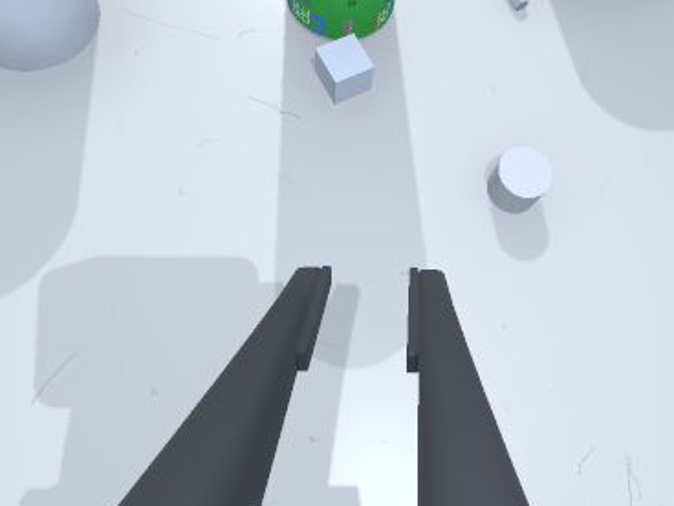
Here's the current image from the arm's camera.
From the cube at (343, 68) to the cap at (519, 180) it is 91 millimeters.
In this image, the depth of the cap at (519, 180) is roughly 256 millimeters.
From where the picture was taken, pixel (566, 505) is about 241 millimeters away.
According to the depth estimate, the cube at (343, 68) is 269 millimeters from the camera.
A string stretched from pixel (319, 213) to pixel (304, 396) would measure 76 millimeters.
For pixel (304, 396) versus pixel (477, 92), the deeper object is pixel (477, 92).
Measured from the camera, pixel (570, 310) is 262 millimeters away.
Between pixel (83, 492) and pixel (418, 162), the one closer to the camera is pixel (83, 492).
